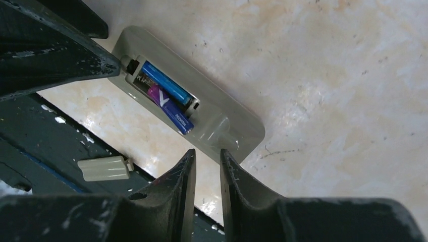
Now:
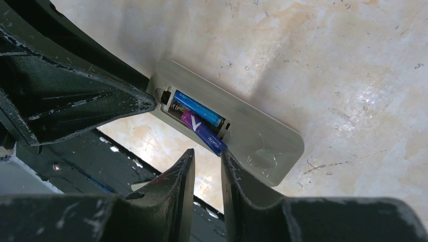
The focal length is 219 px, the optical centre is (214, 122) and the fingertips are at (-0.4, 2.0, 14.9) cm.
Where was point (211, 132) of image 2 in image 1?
[179, 110]
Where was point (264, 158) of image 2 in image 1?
[228, 141]
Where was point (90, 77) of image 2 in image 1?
[42, 22]
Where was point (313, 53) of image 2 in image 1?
[284, 46]
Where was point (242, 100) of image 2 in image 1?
[212, 82]
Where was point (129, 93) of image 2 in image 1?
[91, 51]
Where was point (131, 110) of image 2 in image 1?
[91, 72]
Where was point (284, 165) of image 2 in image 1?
[245, 148]
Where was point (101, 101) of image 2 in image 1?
[53, 56]
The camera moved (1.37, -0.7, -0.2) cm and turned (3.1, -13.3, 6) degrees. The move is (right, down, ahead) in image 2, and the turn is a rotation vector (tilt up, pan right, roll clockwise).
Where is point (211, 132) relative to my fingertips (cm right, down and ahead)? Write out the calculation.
Same point in image 1: (179, 110)
Lens distortion: small
With the camera's turn undone = (179, 110) rotated by (-3.1, 13.3, -6) degrees = (230, 123)
Disparity in x = 230 − 211 = 19 px
Pixels from centre = 230 − 214 = 16 px
Depth = (focal length × move right − pixels from centre × move ahead) ÷ disparity = (219 × 1.37 − 16 × (-0.2)) ÷ 19 = (300.03 − (-3.2)) ÷ 19 = 303.23 ÷ 19 = 16.0 cm
Right of the camera = (x − centre x) × depth ÷ focal length = (211 − 214) × 16.0 ÷ 219 = -0.2 cm
Down from the camera = (y − centre y) × depth ÷ focal length = (132 − 122) × 16.0 ÷ 219 = 0.7 cm
Offset = (right, down, depth) − fingertips = (-0.2, 0.7, 16.0) − (-0.4, 2.0, 14.9) = (0.2, -1.3, 1.1) cm
Between the fingers? no
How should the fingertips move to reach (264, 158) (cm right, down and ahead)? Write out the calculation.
Same point in image 1: (228, 141)
Lens distortion: small
With the camera's turn undone = (228, 141) rotated by (-3.1, 13.3, -6) degrees = (284, 150)
Disparity in x = 284 − 264 = 20 px
Pixels from centre = 284 − 214 = 70 px
Depth = (focal length × move right − pixels from centre × move ahead) ÷ disparity = (219 × 1.37 − 70 × (-0.2)) ÷ 20 = (300.03 − (-14)) ÷ 20 = 314.03 ÷ 20 = 15.7 cm
Right of the camera = (x − centre x) × depth ÷ focal length = (264 − 214) × 15.7 ÷ 219 = 3.6 cm
Down from the camera = (y − centre y) × depth ÷ focal length = (158 − 122) × 15.7 ÷ 219 = 2.6 cm
Offset = (right, down, depth) − fingertips = (3.6, 2.6, 15.7) − (-0.4, 2.0, 14.9) = (4.0, 0.6, 0.8) cm
Between the fingers? maybe
